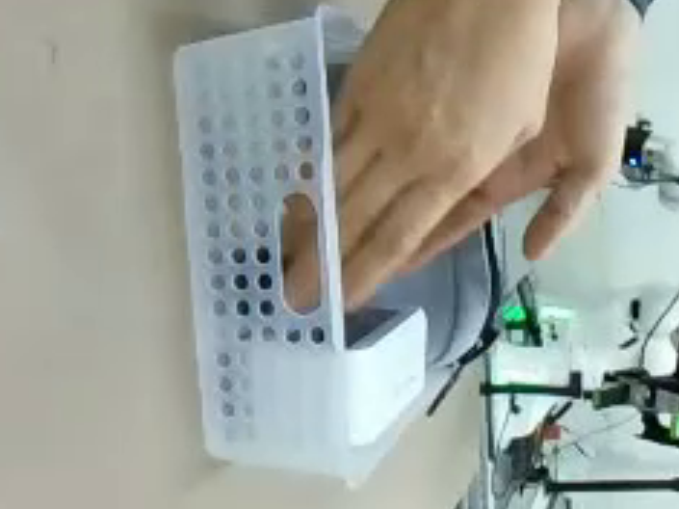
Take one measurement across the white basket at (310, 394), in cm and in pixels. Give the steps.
True span ≈ 20.8 cm
Opposite edges: (316, 13), (357, 480)
Span in pixels = √((357 - 316)² + (480 - 13)²) = 469 px
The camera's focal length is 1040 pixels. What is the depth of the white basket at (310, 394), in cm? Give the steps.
Depth = focal length · true span / span in pixels = 1040 · 20.8 / 469 = 46.1 cm
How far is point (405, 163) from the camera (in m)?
0.431
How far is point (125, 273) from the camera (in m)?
0.430
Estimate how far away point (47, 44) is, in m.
0.379
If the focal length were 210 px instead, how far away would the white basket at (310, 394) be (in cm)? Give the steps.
Depth = focal length · true span / span in pixels = 210 · 20.8 / 469 = 9.3 cm
